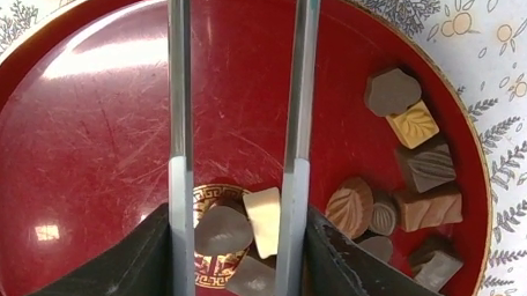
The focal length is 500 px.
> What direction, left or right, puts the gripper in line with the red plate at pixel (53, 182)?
left
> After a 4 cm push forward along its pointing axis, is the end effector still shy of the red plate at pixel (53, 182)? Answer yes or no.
yes
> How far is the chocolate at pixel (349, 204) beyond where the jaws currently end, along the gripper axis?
69 mm
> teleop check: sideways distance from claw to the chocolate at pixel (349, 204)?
right 59 mm
